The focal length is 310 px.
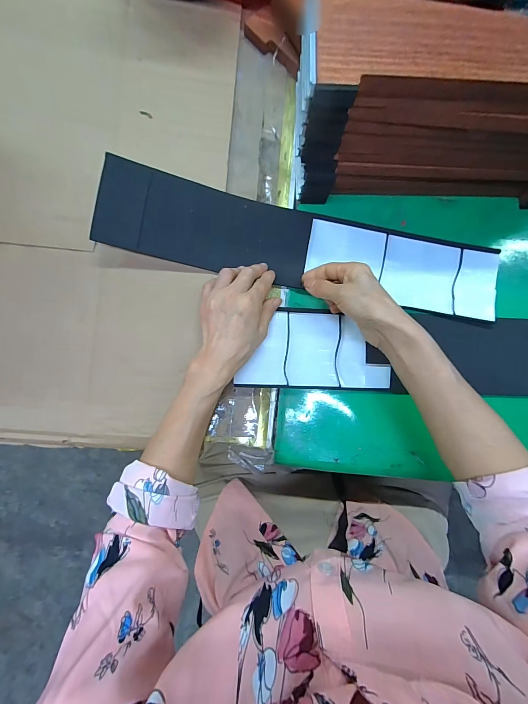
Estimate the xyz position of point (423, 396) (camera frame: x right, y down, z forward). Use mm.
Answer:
(152, 42, 291)

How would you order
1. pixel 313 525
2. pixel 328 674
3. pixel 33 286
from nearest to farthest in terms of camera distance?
pixel 328 674, pixel 33 286, pixel 313 525

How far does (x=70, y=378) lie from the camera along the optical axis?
1.145 feet

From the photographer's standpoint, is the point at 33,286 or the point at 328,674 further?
the point at 33,286

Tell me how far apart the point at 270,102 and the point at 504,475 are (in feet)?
1.604

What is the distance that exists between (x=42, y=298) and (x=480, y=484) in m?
0.482

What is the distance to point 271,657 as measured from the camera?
0.179m

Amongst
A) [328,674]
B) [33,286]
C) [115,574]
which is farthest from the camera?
[33,286]

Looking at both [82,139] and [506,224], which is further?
[506,224]

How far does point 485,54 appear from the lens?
23.5 centimetres

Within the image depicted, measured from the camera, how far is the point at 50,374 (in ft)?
1.135

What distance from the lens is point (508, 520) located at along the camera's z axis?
0.246 meters

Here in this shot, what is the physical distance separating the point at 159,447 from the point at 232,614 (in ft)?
0.483

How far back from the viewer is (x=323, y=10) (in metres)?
0.228

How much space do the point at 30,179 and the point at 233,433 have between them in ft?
1.241

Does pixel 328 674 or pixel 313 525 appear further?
pixel 313 525

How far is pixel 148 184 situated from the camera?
346mm

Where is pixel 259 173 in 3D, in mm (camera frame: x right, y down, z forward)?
(-6, -226, 388)

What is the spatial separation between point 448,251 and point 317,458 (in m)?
0.310

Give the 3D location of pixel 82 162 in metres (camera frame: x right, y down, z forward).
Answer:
(-0.208, -0.217, 0.352)

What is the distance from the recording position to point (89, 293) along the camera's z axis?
0.357 m

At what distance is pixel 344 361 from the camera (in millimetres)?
377

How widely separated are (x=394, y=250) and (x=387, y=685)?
0.393 meters
